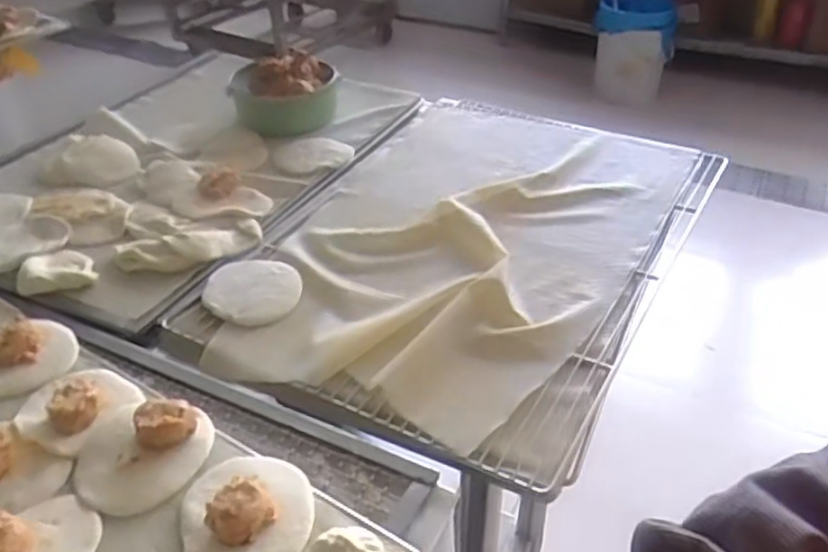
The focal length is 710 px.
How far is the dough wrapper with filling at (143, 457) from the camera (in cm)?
52.7
